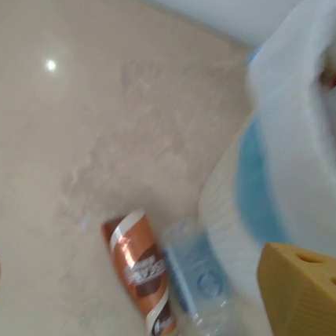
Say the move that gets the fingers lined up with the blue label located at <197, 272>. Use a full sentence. Getting the TCP in line with the blue label located at <197, 272> takes 0.077 metres to the right and 0.208 metres down.
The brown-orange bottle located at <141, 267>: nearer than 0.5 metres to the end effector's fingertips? yes
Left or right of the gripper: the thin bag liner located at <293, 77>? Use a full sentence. Measured against the claw, the thin bag liner located at <293, 77> lies right.
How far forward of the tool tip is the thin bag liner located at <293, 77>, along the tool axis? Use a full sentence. In the gripper's forward direction, the gap from the tips to the thin bag liner located at <293, 77> measures 0.090 metres.
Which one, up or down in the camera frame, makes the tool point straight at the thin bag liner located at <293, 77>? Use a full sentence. In the camera picture, the vertical way to aim at the thin bag liner located at <293, 77> is up.
